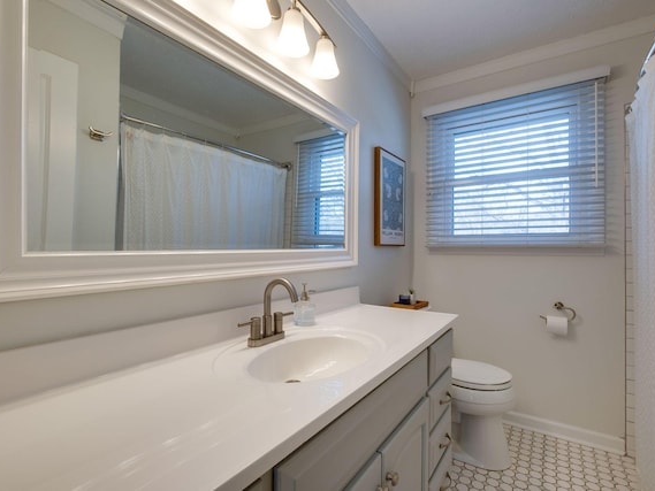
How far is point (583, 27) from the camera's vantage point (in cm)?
166

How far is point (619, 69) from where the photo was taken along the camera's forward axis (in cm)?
165

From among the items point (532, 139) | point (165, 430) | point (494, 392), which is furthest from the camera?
point (532, 139)

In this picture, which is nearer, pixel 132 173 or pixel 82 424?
pixel 82 424

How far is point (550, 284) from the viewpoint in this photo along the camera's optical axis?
1815 mm

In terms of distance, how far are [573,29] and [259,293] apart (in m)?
2.16

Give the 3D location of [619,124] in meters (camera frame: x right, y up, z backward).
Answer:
(1.58, 0.65, -1.65)

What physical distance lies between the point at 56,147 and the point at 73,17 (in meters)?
0.29

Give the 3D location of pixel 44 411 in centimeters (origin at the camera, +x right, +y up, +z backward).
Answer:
(-50, -29, -57)

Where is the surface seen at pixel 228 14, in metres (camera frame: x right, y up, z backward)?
(-0.30, 0.71, -0.98)

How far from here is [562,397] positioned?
178 cm

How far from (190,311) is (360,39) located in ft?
5.29

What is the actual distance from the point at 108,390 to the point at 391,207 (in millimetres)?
1603

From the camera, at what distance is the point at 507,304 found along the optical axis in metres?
1.94

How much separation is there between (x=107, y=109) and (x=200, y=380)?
2.17ft

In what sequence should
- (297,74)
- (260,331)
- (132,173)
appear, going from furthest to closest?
(297,74)
(260,331)
(132,173)

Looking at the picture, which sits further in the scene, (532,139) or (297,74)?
(532,139)

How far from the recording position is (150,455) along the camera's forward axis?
433 millimetres

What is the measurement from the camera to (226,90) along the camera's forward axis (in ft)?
3.37

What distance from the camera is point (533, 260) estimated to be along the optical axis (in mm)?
1860

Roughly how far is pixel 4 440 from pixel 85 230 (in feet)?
1.31

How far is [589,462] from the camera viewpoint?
5.12 ft
